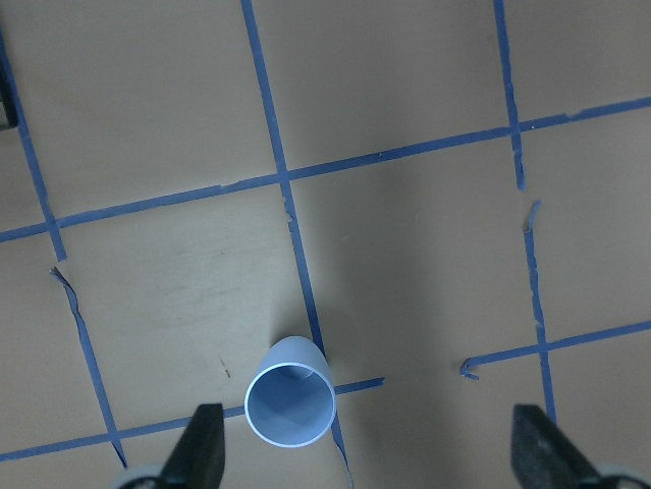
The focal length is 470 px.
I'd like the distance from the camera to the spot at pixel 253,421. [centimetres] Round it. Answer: 41 centimetres.
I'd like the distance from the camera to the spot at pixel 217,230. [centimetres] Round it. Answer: 48 centimetres.
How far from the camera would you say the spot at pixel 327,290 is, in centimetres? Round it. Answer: 50 centimetres.
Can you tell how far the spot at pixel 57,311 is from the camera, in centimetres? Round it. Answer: 49 centimetres.
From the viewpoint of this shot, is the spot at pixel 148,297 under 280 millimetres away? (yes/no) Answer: No.
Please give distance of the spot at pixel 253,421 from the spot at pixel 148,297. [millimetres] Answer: 178 millimetres.
